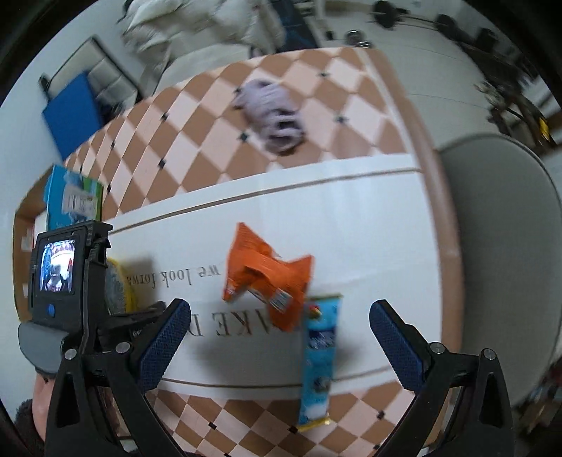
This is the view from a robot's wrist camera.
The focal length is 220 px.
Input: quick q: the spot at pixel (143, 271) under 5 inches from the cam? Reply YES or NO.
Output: NO
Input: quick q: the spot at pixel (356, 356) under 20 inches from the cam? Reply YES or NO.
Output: YES
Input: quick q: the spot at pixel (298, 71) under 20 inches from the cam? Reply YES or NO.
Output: YES
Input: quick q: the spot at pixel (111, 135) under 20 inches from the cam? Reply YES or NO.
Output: YES
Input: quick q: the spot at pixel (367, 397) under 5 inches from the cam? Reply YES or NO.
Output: NO
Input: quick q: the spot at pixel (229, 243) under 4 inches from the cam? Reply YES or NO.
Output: NO
